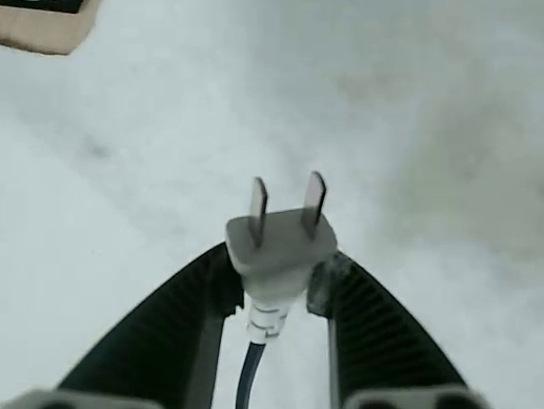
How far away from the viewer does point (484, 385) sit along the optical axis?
0.18 metres

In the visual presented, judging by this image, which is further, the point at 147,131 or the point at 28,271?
the point at 28,271

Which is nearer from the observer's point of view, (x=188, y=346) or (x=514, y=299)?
(x=188, y=346)

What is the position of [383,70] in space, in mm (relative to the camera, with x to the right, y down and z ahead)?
(36, -43, 153)

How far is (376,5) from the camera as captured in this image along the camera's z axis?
0.481ft

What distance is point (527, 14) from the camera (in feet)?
0.47

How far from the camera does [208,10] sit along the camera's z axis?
0.16 m

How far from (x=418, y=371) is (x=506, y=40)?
0.356 ft

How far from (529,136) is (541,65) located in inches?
0.86

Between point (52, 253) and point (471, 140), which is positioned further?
point (52, 253)

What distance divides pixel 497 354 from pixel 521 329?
0.01 meters

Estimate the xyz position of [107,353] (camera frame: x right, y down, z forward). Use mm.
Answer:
(-31, 28, 90)

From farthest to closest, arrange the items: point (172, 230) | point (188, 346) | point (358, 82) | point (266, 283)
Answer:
point (172, 230) → point (358, 82) → point (266, 283) → point (188, 346)

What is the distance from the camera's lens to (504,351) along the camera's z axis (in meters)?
0.17

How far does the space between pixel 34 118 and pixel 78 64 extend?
2.9 centimetres

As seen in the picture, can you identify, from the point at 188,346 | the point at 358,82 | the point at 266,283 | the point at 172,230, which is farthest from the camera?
the point at 172,230

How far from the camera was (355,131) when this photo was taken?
0.530ft

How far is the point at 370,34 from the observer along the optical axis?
149 mm

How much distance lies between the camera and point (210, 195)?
7.03 inches

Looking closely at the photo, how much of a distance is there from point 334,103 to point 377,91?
0.048ft

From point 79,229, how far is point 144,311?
0.10 m

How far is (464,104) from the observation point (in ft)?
0.50

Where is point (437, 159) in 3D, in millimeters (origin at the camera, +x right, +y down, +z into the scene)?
(55, -15, 160)
